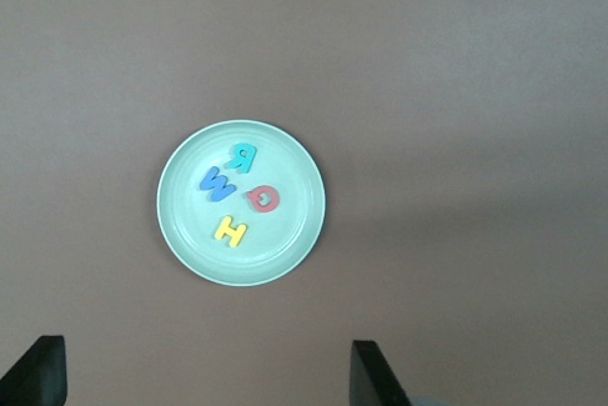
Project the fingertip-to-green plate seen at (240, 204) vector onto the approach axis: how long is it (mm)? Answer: The green plate seen at (240, 204) is 433 millimeters ahead.
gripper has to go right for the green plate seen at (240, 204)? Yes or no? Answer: Yes
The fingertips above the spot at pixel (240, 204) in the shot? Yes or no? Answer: No.
